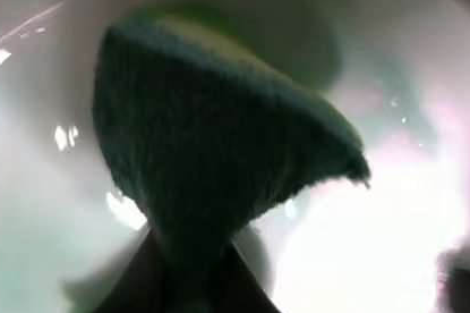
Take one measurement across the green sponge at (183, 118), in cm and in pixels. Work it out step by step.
True span ≈ 5.8 cm
Edge pixels: (110, 27), (260, 213)
Apparent span = √((260 - 110)² + (213 - 27)²) = 239 px
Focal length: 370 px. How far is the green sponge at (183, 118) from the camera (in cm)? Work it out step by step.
Depth = focal length · true span / apparent span = 370 · 5.8 / 239 = 9.0 cm
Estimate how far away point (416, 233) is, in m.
0.115
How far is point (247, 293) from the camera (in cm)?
6.1
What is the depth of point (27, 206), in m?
0.107
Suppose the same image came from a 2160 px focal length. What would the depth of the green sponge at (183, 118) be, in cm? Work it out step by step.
Depth = focal length · true span / apparent span = 2160 · 5.8 / 239 = 52.4 cm
